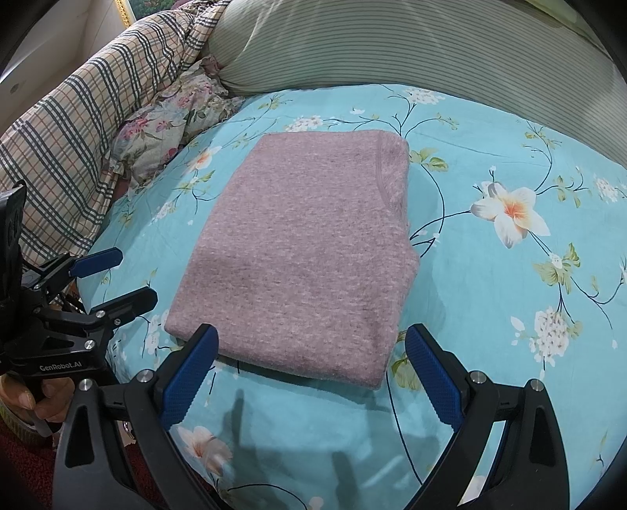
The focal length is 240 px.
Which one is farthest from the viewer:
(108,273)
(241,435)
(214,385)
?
(108,273)

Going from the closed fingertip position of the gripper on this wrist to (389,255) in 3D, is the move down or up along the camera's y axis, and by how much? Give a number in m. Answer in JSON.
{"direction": "up", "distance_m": 0.039}

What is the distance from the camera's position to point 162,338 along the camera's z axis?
220 millimetres

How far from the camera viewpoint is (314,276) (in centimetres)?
18.9

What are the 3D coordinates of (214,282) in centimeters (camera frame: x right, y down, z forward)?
(-9.0, 2.2, 20.8)

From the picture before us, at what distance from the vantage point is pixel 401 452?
11.9 cm

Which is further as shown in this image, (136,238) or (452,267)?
(136,238)

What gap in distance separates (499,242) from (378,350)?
17.7 centimetres

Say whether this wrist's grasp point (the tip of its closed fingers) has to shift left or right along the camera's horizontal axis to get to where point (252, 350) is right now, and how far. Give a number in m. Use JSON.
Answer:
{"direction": "left", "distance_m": 0.045}

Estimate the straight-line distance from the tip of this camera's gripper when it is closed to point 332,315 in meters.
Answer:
0.04

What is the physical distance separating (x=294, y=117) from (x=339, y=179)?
10.56 inches

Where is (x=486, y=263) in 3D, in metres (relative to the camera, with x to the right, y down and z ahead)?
(0.167, 0.005, 0.185)

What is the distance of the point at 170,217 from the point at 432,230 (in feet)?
1.30

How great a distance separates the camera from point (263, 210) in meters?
0.24

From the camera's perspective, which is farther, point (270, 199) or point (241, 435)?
point (270, 199)

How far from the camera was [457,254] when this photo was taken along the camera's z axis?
0.20 metres

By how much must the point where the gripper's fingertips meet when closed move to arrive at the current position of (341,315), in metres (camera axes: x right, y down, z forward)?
(0.020, 0.004, 0.039)

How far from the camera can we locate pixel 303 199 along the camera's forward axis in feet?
0.78

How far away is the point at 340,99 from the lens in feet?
1.32

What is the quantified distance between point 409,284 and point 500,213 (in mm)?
176

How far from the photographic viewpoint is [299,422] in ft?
0.51

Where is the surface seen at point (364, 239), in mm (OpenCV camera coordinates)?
(42, -15, 189)

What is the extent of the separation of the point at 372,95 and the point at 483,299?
405 mm

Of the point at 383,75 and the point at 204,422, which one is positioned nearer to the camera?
the point at 204,422

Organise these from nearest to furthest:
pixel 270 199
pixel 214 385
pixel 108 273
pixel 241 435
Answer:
1. pixel 241 435
2. pixel 214 385
3. pixel 270 199
4. pixel 108 273

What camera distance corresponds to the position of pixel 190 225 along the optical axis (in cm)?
33.3

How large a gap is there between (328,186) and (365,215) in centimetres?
6.2
